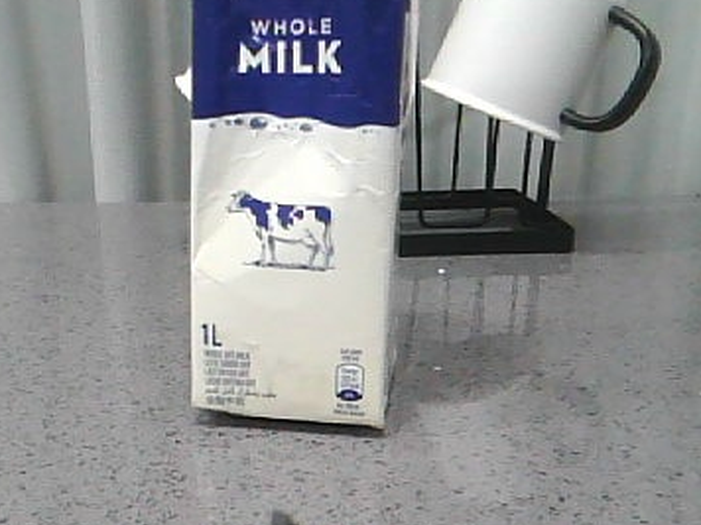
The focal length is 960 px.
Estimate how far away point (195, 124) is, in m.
0.337
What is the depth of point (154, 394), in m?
0.404
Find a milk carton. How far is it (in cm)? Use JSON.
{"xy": [298, 38], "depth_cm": 31.9}
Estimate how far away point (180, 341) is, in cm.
46.6
